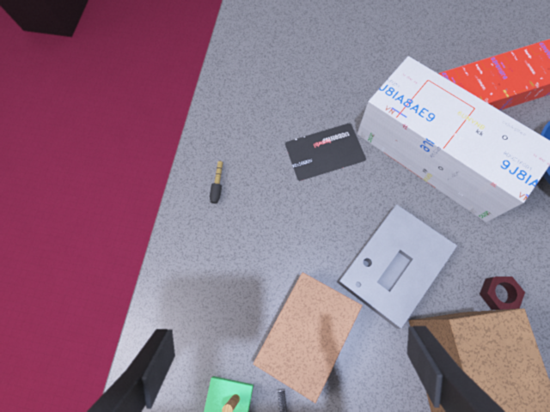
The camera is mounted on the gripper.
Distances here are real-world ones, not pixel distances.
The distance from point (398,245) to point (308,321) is 0.124 m.
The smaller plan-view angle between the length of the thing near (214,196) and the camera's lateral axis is 84 deg.
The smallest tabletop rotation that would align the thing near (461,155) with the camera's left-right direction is 40 deg.
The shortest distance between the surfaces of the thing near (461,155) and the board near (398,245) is 0.050 m.
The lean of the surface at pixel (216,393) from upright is 90 deg.
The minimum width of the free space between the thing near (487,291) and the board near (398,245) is 0.045 m.
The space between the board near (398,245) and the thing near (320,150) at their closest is 0.066 m.
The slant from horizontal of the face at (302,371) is 0 deg.
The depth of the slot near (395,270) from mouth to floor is 0.011 m.
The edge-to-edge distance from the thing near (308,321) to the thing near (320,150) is 0.111 m.
